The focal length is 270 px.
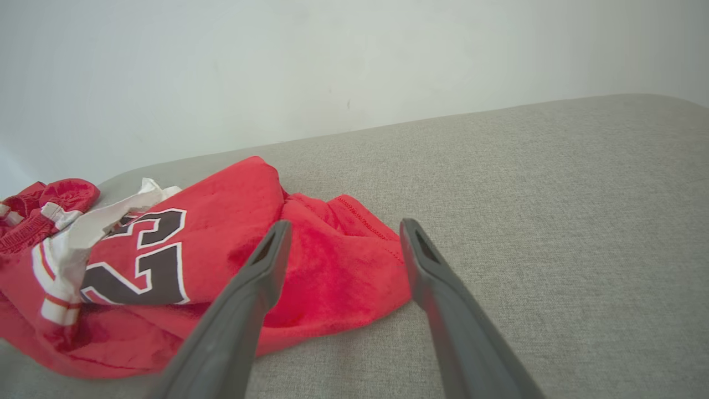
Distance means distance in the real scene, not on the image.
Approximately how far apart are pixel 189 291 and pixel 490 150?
299 millimetres

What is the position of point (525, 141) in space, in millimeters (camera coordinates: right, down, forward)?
(183, -86, 289)

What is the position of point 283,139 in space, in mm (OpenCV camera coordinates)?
(-183, -203, 672)

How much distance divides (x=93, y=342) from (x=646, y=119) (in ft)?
1.806

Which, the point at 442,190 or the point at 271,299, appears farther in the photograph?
the point at 442,190

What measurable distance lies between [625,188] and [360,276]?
0.224 meters

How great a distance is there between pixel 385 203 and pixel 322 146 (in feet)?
0.654

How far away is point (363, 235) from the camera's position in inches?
7.85

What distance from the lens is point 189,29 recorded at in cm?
55.0

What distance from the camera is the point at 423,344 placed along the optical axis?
15.6cm

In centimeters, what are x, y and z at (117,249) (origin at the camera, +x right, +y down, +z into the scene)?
(-15.8, 1.9, 17.2)

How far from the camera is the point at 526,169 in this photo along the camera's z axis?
248mm

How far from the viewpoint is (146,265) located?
0.542ft

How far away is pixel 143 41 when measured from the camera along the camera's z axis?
1.884 ft

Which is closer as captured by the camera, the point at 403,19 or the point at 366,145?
the point at 366,145

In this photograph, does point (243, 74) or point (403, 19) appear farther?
point (243, 74)

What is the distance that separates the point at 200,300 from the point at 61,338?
10.3 centimetres

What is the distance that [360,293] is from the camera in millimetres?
170

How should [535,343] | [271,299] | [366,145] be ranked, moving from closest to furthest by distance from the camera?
1. [271,299]
2. [535,343]
3. [366,145]

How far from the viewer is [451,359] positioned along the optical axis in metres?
0.062

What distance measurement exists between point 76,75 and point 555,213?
3.402ft

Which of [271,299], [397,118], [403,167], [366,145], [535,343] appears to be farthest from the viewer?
[397,118]

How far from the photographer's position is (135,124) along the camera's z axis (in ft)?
2.302
